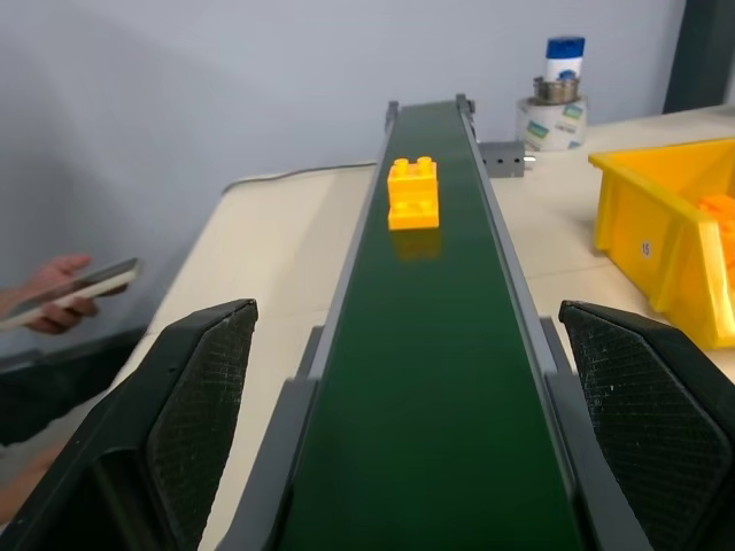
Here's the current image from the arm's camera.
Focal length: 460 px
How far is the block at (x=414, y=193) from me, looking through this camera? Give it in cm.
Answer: around 26.8 cm
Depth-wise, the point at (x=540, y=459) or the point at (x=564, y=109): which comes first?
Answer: the point at (x=540, y=459)
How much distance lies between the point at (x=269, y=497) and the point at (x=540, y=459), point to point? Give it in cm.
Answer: around 7.4 cm
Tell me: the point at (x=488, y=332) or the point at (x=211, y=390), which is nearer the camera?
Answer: the point at (x=211, y=390)
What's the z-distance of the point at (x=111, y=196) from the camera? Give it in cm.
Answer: around 86.6 cm
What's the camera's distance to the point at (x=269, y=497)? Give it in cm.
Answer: around 11.8 cm
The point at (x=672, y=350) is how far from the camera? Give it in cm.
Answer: around 7.1 cm
